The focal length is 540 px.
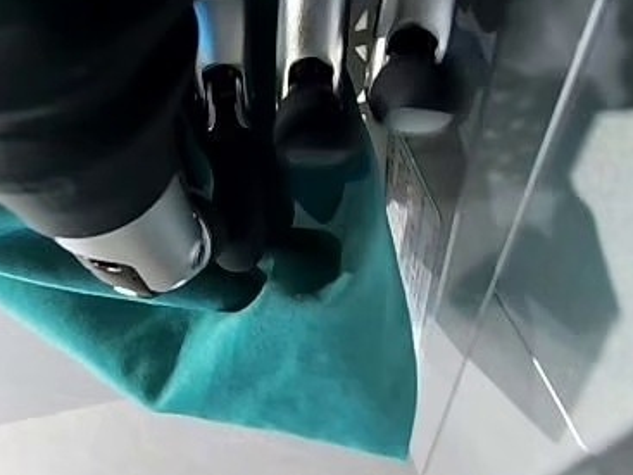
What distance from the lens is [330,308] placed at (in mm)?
152

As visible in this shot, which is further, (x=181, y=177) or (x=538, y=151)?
(x=538, y=151)

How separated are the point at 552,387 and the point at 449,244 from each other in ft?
0.218

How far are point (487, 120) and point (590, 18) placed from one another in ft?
0.175

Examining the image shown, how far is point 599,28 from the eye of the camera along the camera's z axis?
0.404 feet

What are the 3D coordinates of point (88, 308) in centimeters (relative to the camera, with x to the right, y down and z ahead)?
(-6.5, 2.0, 14.9)

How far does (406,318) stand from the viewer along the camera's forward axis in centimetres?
17.6

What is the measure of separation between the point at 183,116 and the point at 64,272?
1.74 inches

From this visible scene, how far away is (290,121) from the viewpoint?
11.4 centimetres

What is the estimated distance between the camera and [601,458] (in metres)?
0.212

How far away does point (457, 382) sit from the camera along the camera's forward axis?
1.012 feet

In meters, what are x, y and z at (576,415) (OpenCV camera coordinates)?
(0.090, 0.062, 0.206)

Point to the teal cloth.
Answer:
(276, 370)

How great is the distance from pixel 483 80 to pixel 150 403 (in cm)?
14.4

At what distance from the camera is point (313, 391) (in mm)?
159

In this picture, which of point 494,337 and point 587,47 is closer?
point 587,47

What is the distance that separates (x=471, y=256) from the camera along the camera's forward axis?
0.745 feet

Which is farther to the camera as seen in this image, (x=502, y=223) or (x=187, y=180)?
(x=502, y=223)
